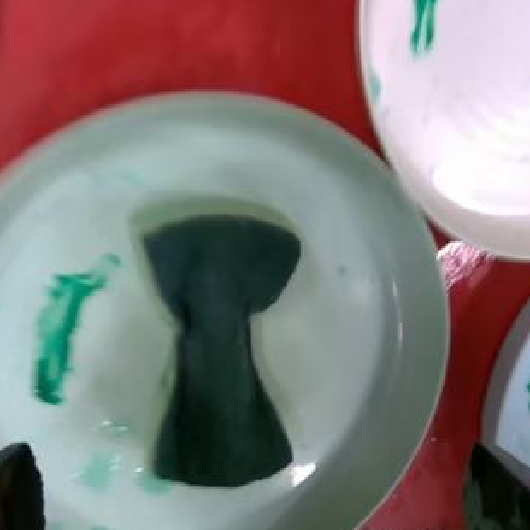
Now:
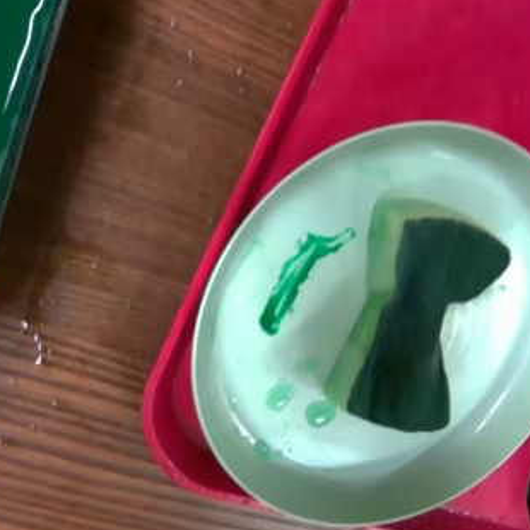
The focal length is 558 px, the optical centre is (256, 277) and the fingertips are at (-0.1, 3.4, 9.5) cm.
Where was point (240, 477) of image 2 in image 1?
out of view
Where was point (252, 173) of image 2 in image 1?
out of view
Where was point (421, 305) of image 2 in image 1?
[204, 328]
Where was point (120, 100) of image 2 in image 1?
out of view
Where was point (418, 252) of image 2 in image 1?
[175, 266]
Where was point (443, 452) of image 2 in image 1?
[333, 479]
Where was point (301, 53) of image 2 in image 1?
out of view
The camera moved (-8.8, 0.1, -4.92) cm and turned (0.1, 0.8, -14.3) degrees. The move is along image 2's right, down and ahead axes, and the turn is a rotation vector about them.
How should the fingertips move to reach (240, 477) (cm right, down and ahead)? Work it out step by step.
Match in image 1: out of view, so can't triangulate
Depth ≈ 23.4 cm
Right of the camera = (x - centre x) * depth / focal length = (240 - 256) * 23.4 / 558 = -0.7 cm
Down from the camera = (y - centre y) * depth / focal length = (477 - 277) * 23.4 / 558 = 8.4 cm
Offset = (right, down, depth) - fingertips = (-0.7, 8.4, 23.4) - (-0.1, 3.4, 9.5) = (-0.6, 5.0, 13.9) cm
Is that point where the fingertips would close? no
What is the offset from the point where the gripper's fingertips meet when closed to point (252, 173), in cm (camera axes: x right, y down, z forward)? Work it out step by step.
Match in image 1: out of view, so can't triangulate
Depth ≈ 20.7 cm
Right of the camera = (x - centre x) * depth / focal length = (252 - 256) * 20.7 / 558 = -0.1 cm
Down from the camera = (y - centre y) * depth / focal length = (173 - 277) * 20.7 / 558 = -3.9 cm
Offset = (right, down, depth) - fingertips = (-0.1, -3.9, 20.7) - (-0.1, 3.4, 9.5) = (0.0, -7.3, 11.2) cm
Is that point where the fingertips would close? no
